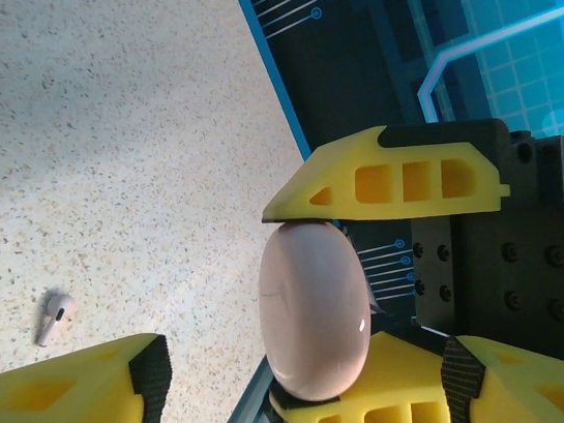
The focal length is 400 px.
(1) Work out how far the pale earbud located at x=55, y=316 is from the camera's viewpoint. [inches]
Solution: ~9.9 in
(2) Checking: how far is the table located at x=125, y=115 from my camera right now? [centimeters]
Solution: ~35.9 cm
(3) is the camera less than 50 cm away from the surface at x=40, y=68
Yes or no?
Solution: yes
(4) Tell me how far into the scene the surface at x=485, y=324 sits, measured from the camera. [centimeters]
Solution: ~14.2 cm
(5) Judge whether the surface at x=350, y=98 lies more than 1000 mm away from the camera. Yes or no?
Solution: no
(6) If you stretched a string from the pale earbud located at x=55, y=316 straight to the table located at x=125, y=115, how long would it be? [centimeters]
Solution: ~18.4 cm
